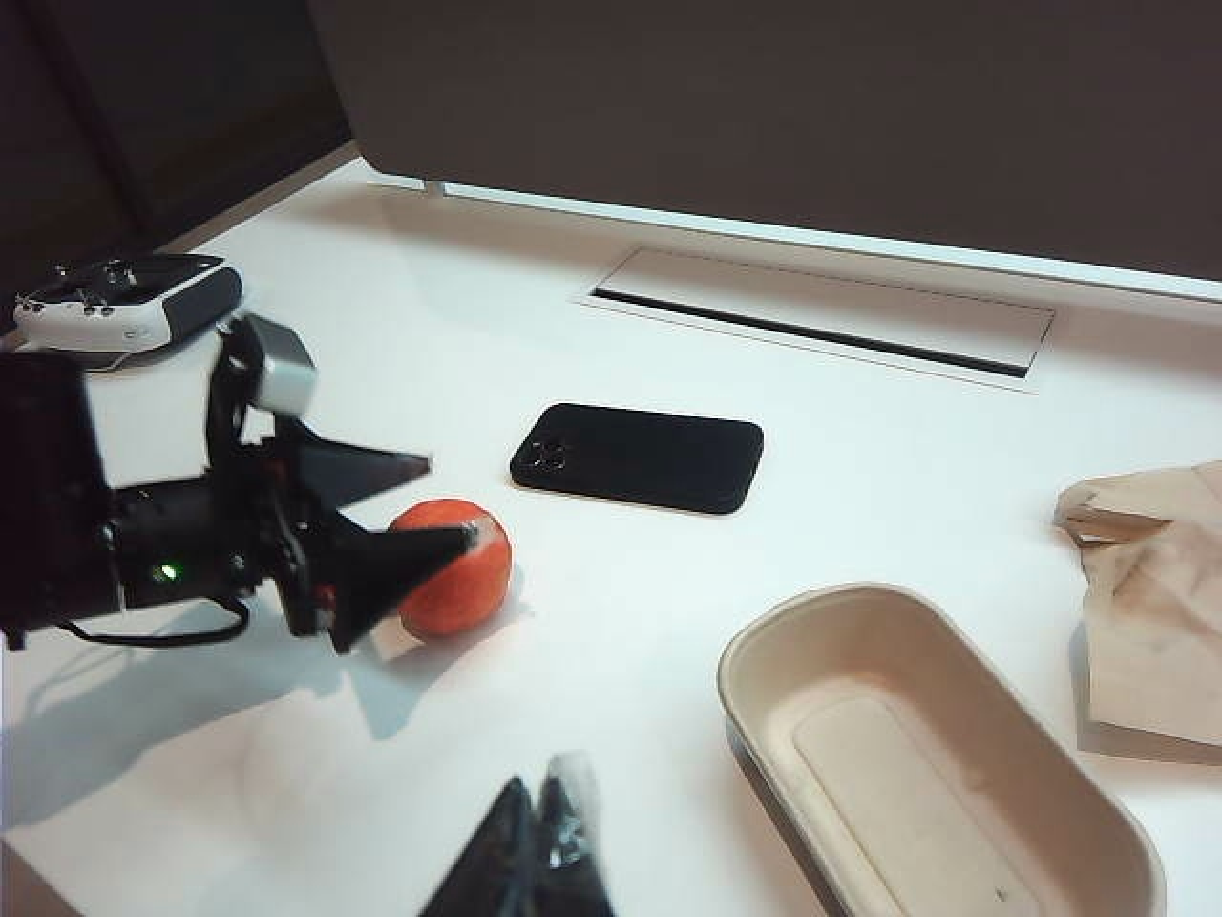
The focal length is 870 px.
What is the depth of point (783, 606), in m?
0.420
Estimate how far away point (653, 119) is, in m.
0.770
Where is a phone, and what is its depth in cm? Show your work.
Position in the image: (613, 453)
Opposite edges: (520, 446), (755, 470)
Span in pixels = √((755 − 520)² + (470 − 446)²) = 236 px
True span ≈ 16.6 cm
Depth = focal length × true span / span in pixels = 870 × 16.6 / 236 = 61.2 cm
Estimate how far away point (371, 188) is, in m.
1.067
